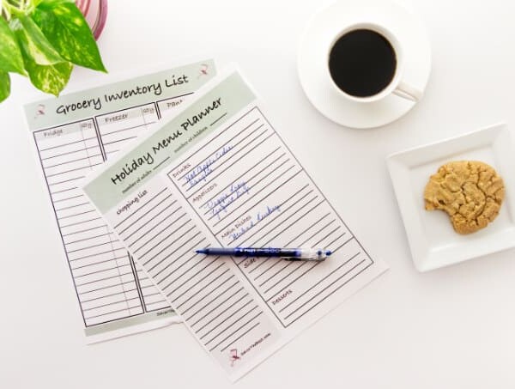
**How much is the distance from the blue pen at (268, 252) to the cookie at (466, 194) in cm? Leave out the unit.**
22.1

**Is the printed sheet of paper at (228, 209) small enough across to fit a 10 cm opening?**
no

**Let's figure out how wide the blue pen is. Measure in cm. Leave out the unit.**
1.0

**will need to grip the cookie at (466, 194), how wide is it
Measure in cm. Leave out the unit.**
8.1

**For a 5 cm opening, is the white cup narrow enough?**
no

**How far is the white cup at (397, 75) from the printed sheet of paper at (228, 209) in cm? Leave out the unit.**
23.2

